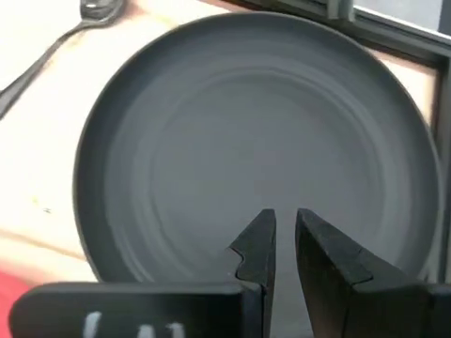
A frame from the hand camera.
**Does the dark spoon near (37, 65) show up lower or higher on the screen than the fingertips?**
higher

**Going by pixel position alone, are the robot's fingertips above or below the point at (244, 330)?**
above

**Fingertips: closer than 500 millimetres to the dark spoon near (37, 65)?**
yep

